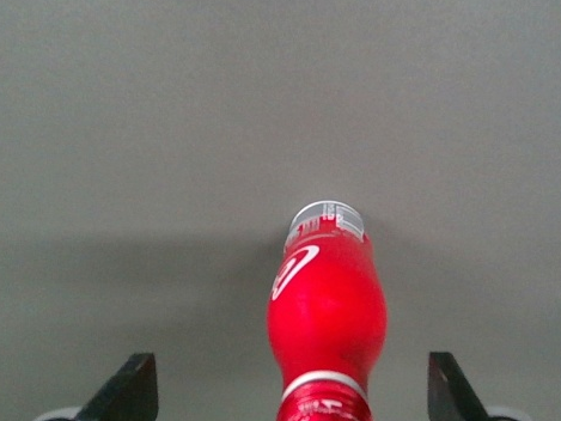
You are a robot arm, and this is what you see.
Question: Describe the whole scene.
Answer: A red bottle with white markings lies on or stands against a plain grey surface, with soft shadows around it. Two dark gripper fingers reach in from the lower left and lower right, on either side of the bottle. Nothing else is on the surface.

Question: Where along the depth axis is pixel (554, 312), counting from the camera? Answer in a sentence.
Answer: That's 302 mm.

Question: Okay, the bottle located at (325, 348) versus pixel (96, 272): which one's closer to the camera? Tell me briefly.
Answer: the bottle located at (325, 348)

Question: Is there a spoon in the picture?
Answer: No, there is no spoon in the picture.

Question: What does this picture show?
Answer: It shows a red bottle with white markings between two dark gripper fingers, against a plain grey surface.

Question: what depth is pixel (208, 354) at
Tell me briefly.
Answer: 329 mm, roughly.

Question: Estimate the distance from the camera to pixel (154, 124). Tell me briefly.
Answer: Around 287 mm.

